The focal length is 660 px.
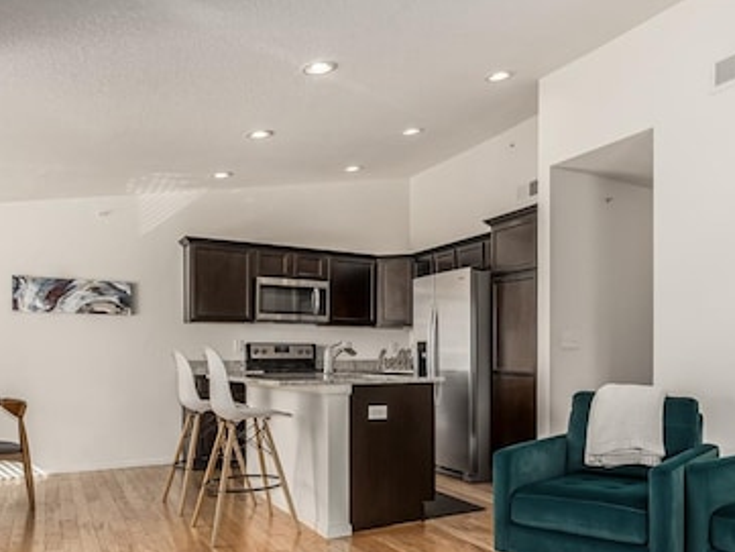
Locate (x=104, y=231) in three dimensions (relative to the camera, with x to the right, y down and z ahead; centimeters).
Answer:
(-236, -38, 639)

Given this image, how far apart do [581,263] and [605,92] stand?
3.83ft

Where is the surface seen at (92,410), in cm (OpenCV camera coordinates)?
(-245, 123, 618)

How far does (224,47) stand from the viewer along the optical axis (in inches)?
134

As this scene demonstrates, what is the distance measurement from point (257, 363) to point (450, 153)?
9.12ft

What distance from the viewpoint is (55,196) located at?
6125 millimetres

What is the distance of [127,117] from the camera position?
4.22 m

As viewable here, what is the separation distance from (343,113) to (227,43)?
1.36m

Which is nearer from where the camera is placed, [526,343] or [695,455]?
[695,455]

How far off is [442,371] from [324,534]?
211cm

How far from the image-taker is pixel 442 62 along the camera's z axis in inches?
155

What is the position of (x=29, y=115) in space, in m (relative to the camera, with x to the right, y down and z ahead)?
(-1.86, -0.88, 4.00)

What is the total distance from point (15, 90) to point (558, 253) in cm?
330

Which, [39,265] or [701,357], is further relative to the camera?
[39,265]

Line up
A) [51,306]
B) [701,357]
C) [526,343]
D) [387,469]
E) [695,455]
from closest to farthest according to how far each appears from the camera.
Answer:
[695,455] → [701,357] → [387,469] → [526,343] → [51,306]

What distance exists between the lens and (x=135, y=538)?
386 cm

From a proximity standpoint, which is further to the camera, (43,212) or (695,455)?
(43,212)

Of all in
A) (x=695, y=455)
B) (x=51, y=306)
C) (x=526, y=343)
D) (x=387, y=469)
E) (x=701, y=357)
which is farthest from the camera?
(x=51, y=306)

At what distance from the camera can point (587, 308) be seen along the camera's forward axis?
15.0 feet

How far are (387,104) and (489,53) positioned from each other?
2.90ft

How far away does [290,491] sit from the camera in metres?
4.30

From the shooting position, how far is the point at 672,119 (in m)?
3.63

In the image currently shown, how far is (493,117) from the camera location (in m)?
5.28
